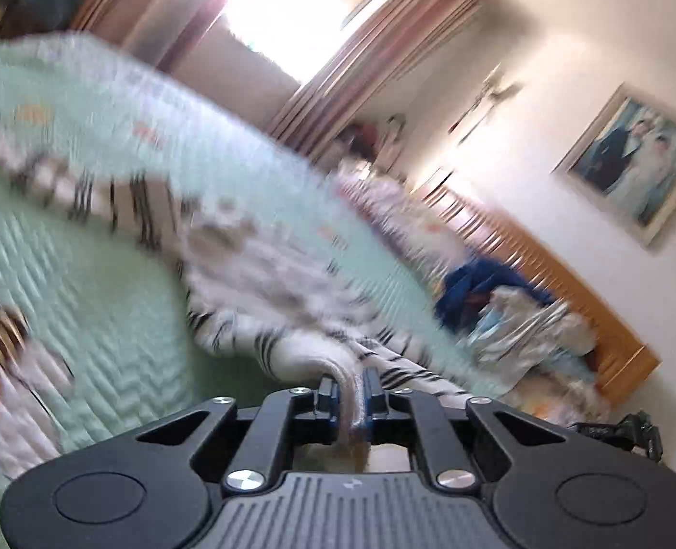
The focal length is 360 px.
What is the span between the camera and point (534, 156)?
1.984 metres

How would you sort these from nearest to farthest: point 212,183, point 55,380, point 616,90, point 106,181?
point 55,380
point 106,181
point 212,183
point 616,90

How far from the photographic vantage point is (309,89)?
2514mm

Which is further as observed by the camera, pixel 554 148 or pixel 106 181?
pixel 554 148

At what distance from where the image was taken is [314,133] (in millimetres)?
2705

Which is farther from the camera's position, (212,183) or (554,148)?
(554,148)

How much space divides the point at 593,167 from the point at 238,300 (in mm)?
2167

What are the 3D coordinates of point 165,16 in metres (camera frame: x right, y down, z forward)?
(-1.125, -1.673, 1.681)

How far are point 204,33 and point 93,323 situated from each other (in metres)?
2.439

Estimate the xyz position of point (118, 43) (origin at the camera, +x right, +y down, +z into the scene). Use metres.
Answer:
(-1.382, -1.457, 1.597)

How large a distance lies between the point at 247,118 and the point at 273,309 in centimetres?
244.0

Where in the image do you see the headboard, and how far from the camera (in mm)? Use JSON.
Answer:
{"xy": [601, 323], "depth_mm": 1295}

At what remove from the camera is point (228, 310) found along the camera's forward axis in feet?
1.296

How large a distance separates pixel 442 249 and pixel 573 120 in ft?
4.834

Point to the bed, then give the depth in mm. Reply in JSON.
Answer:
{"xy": [84, 266], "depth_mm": 312}

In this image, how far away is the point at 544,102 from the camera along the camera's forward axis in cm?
201.9

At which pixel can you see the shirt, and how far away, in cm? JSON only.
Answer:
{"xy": [270, 266], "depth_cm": 57.5}

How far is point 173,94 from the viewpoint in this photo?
4.069ft

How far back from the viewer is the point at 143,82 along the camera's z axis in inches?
42.89

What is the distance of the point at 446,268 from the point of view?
136.9cm
